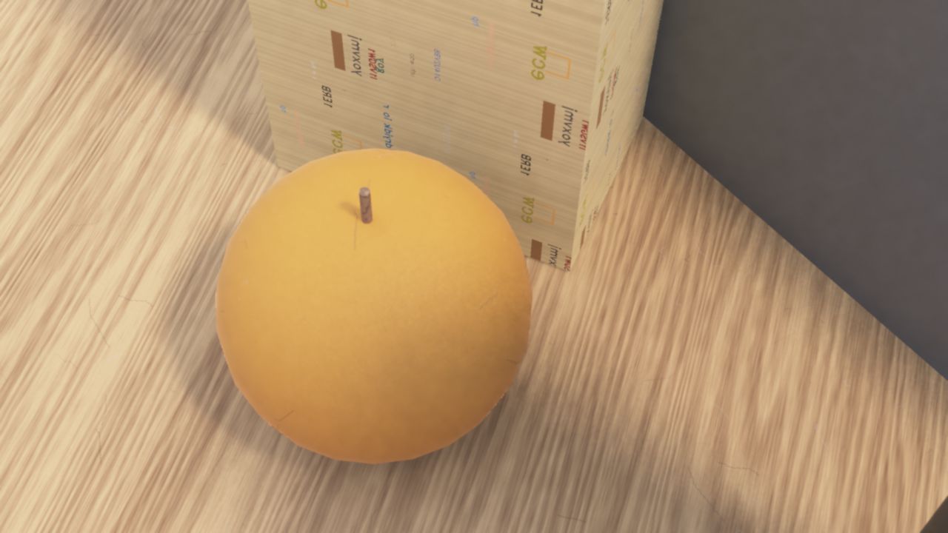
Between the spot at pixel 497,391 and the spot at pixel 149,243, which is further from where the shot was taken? spot at pixel 149,243
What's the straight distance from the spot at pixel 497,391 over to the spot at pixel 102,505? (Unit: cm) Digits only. 10.5
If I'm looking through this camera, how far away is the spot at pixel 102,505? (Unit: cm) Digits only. 32.4
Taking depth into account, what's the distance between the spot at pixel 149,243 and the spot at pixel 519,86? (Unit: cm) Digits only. 12.4
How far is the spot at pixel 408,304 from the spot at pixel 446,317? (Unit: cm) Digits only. 0.9
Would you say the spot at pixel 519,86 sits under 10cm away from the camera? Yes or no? No.
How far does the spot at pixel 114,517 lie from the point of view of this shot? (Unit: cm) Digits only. 32.2
